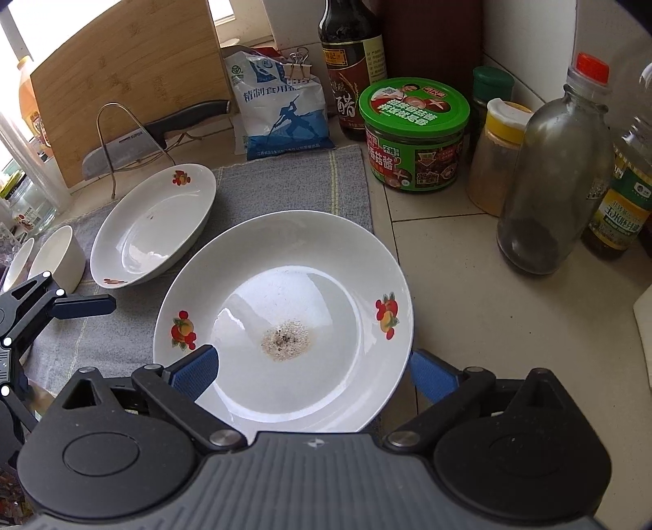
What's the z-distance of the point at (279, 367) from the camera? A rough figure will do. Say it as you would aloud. two hundred six millimetres
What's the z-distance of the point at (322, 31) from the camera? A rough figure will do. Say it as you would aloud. two hundred thirty-nine millimetres
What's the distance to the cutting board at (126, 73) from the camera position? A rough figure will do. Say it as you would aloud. two hundred ninety-five millimetres
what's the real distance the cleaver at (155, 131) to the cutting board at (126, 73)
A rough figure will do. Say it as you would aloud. one hundred ten millimetres
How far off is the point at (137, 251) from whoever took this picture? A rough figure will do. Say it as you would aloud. three hundred sixteen millimetres
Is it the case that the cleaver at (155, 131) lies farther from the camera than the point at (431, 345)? yep
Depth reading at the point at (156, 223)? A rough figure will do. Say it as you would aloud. three hundred thirty-three millimetres
